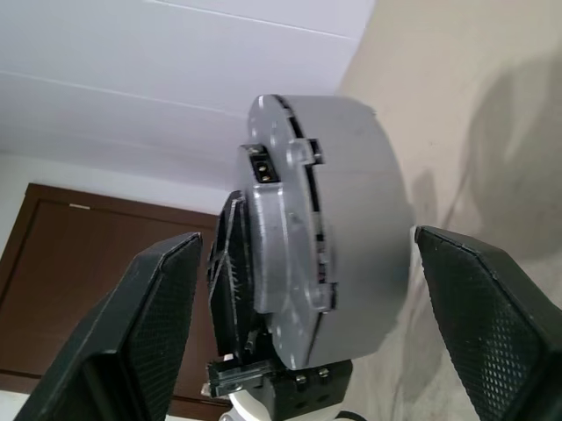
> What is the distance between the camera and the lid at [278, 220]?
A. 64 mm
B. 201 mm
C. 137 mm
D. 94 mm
D.
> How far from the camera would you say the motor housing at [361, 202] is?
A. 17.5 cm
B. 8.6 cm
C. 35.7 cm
B.
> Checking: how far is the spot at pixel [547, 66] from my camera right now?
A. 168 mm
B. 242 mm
A.
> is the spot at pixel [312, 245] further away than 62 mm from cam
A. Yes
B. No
A.
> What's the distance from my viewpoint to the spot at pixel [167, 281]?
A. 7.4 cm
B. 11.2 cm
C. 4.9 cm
A.
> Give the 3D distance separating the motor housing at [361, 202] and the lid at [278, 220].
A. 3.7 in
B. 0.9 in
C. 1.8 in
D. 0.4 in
B.
